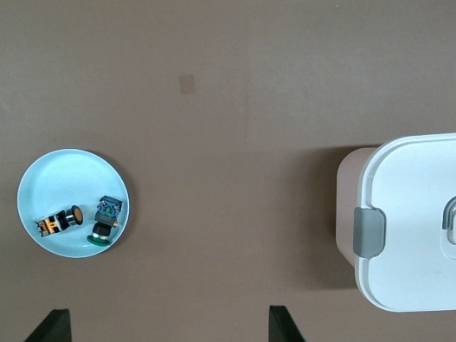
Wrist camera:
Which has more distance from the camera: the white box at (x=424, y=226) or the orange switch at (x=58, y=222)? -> orange switch
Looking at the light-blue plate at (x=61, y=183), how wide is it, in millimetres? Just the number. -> 188
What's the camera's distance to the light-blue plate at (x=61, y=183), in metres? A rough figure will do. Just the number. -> 0.57
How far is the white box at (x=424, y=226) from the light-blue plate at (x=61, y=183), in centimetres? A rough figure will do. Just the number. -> 54
